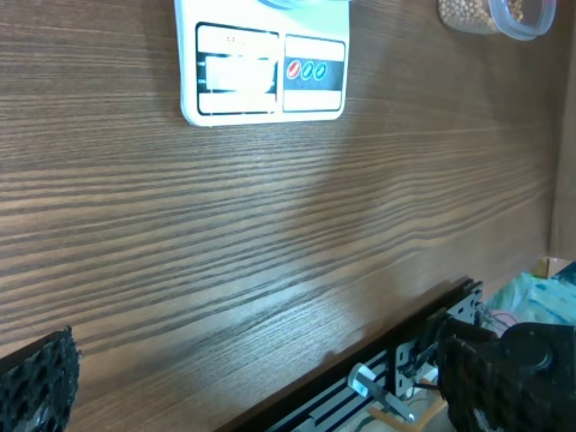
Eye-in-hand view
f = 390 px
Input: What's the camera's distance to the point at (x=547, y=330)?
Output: Looks like 16.0 inches.
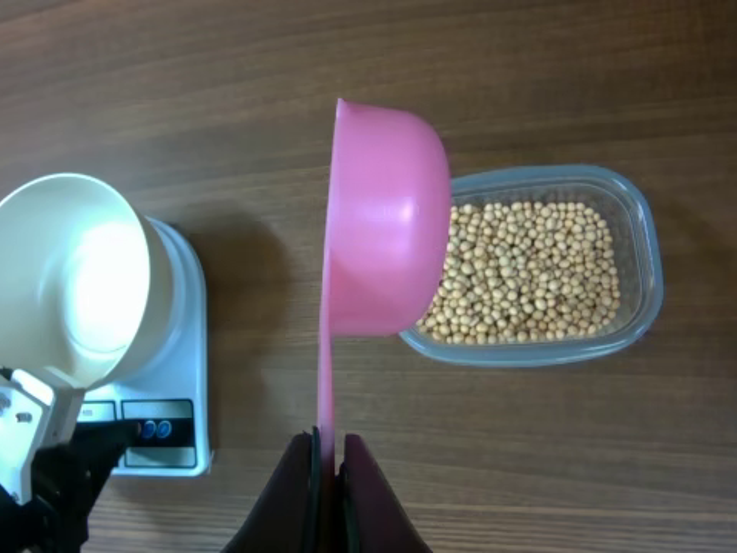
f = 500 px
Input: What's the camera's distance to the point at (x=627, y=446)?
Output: Looks like 13.8 inches.
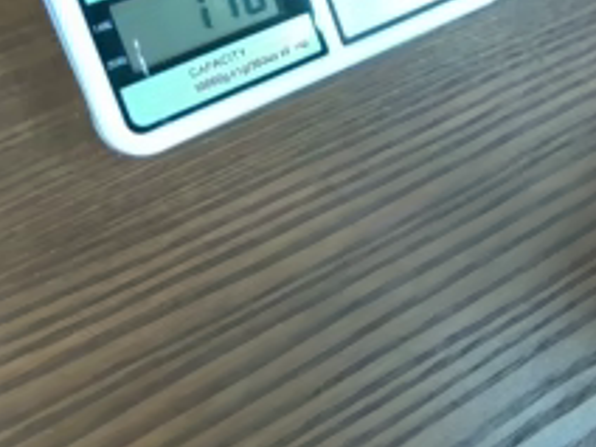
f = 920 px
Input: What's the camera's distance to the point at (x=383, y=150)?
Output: Looks like 11.8 inches.
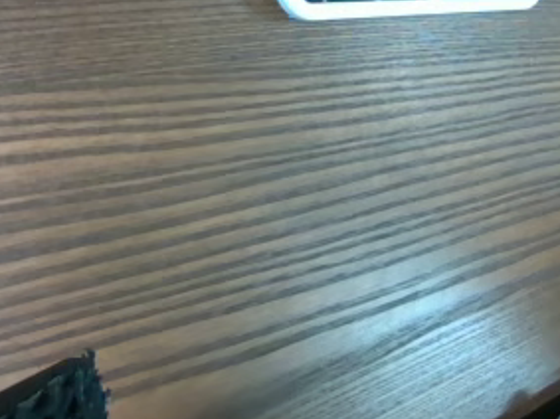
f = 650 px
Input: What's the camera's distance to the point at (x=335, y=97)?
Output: Looks like 11.0 inches.
